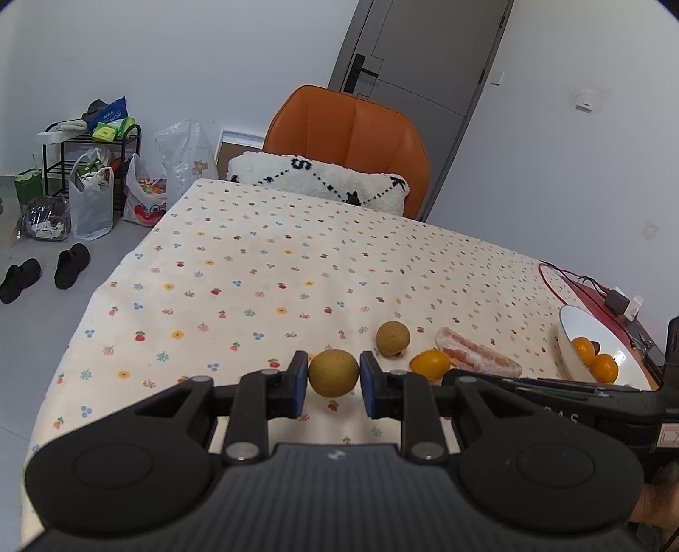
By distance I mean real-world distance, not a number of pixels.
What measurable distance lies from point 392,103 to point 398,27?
0.483 meters

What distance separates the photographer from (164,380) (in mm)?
156

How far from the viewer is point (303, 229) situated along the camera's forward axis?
359 millimetres

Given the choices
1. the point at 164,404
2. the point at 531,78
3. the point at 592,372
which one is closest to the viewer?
the point at 164,404

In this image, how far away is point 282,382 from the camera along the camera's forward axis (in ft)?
0.355

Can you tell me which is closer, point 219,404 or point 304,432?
point 219,404

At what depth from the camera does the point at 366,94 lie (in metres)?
1.532

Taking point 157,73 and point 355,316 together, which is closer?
point 355,316

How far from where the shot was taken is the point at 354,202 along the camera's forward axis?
30.97 inches

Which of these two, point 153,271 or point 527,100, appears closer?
point 153,271

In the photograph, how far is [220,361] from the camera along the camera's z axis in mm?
182

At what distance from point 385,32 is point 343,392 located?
1859mm

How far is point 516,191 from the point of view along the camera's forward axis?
1.295 metres

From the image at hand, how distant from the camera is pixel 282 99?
1500 mm

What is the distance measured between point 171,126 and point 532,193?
5.706 ft

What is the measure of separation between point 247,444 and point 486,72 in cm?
216.5

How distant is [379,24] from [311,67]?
45.9 cm

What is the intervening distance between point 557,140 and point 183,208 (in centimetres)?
146.0

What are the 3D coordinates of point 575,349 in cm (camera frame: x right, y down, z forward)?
(27.4, 7.5, 27.8)

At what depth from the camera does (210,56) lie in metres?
1.265

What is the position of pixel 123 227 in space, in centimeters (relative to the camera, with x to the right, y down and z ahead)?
(-117.6, -31.3, 144.4)

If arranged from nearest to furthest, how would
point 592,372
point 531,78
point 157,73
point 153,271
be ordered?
point 153,271, point 592,372, point 531,78, point 157,73

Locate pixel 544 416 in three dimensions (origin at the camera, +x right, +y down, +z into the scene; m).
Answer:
(0.054, 0.034, 0.063)
